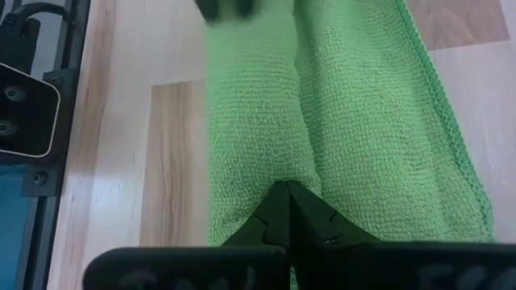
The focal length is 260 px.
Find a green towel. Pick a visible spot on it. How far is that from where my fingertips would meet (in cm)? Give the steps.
Where the fingertips would meet: pixel (283, 190), depth: about 10.9 cm
Green towel: pixel (332, 119), depth: about 11.4 cm
Ahead = object depth - fingertip depth = 11.4 - 10.9 = 0.5 cm
Right of the fingertips: about 2.2 cm
Down from the fingertips: about -3.0 cm
Straight-line distance = sqrt(ahead^2 + right^2 + down^2) = sqrt(0.5^2 + 2.2^2 + (-3.0)^2) = 3.8 cm
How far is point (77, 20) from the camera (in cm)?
17.9
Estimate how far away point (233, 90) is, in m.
0.113
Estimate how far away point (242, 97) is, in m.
0.111
